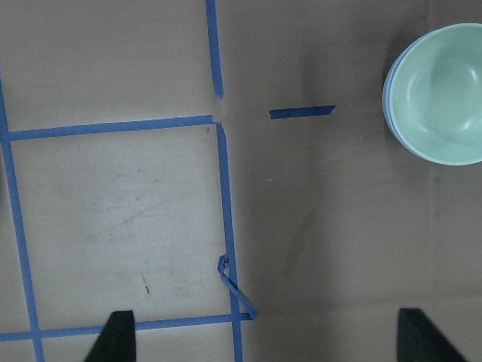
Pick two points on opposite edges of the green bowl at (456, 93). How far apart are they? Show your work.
Physical size ≈ 13.8 cm
Edge pixels: (456, 25), (456, 165)
Apparent size = 165 - 25 = 140 px
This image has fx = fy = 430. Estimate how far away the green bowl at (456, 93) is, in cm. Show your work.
Depth = focal length * physical size / apparent size = 430 * 13.8 / 140 = 42.4 cm
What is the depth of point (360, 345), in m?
0.526
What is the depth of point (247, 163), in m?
0.488
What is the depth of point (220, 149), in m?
0.485
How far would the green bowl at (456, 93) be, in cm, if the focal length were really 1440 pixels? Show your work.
Depth = focal length * physical size / apparent size = 1440 * 13.8 / 140 = 141.9 cm
